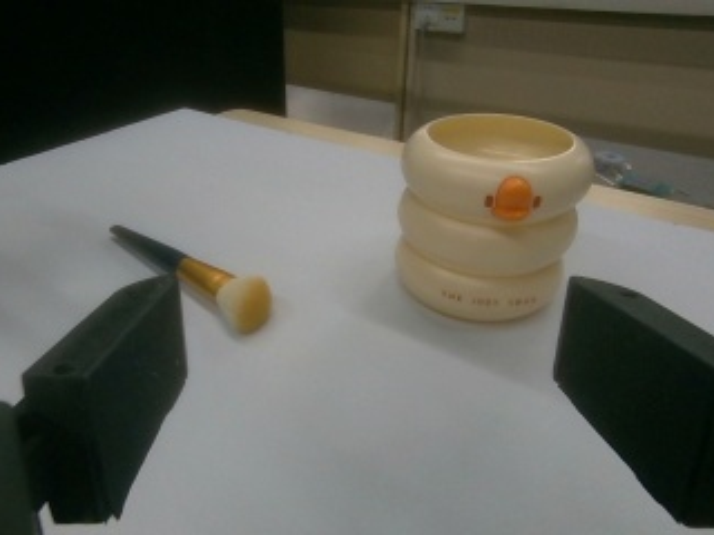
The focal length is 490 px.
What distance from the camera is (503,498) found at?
8.10 inches

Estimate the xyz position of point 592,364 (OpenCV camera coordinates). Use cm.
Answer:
(4.2, 1.8, 9.1)

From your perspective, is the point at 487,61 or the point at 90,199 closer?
the point at 90,199

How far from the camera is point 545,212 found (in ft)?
0.83

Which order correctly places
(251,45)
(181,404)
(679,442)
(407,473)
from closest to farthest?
(679,442) < (407,473) < (181,404) < (251,45)

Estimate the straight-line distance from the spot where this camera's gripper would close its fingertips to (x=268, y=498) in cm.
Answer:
13.4

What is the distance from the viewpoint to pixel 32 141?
2.231 ft

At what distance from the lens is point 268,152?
521 millimetres

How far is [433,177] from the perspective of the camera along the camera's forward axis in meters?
0.26

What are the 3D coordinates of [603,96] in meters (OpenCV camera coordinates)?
(0.733, -0.511, 1.492)

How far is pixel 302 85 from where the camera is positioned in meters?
1.71

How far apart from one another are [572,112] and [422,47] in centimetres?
50.7

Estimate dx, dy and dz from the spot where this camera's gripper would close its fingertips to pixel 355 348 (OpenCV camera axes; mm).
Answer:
(-2, 40, 164)

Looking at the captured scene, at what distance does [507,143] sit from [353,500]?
0.23 metres

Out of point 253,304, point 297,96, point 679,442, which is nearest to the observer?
point 679,442

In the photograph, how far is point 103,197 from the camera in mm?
431

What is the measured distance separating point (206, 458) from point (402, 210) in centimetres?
17.3

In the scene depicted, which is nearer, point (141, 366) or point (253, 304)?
point (141, 366)

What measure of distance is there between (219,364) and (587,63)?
1.55 m

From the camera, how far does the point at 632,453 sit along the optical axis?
84 mm

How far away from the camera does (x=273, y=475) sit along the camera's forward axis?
8.30 inches

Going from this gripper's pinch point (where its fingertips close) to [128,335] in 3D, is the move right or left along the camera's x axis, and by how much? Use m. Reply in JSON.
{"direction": "left", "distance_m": 0.037}

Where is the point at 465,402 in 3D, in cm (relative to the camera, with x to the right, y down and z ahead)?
(5.4, 6.8, 24.7)

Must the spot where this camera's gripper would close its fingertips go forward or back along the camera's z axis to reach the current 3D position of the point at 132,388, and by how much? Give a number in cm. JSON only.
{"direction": "back", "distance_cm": 3.8}

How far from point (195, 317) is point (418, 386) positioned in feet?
0.47

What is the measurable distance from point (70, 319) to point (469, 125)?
28.0 centimetres

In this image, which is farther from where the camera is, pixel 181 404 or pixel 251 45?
pixel 251 45
